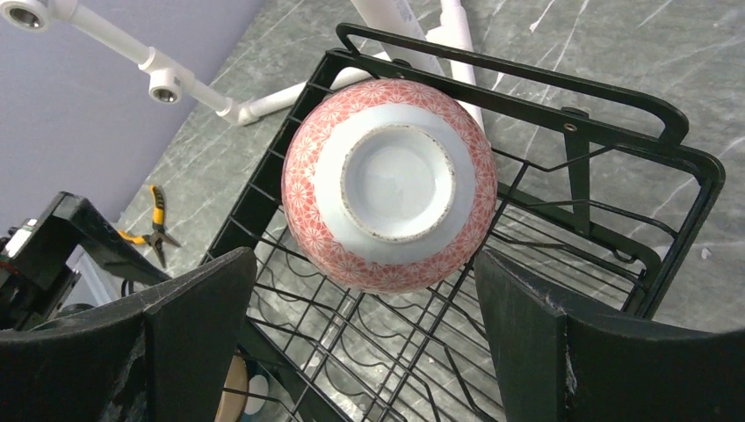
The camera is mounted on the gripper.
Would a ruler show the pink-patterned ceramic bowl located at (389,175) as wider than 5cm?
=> yes
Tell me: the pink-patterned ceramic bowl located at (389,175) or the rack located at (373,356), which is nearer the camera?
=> the pink-patterned ceramic bowl
